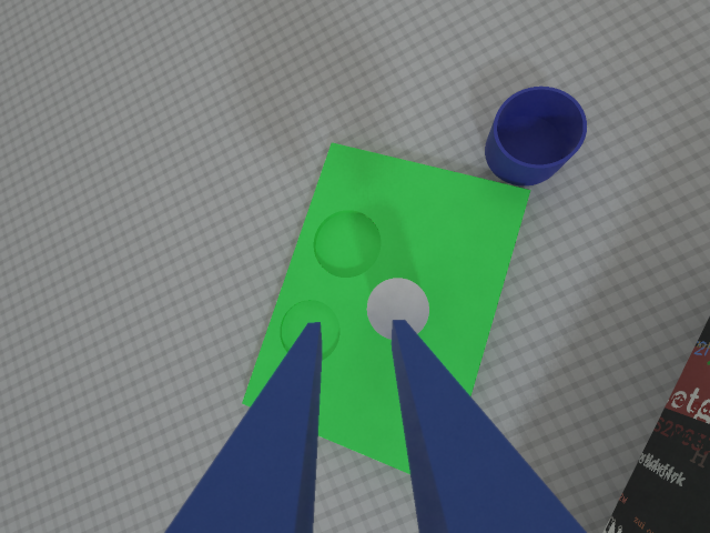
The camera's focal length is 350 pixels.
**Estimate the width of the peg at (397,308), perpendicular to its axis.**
3.1 cm.

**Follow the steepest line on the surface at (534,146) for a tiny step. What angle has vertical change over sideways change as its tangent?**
0 deg.

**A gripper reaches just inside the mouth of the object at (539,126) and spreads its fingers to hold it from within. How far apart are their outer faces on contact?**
4.6 cm.

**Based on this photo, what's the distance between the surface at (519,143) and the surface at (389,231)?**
10.2 cm.

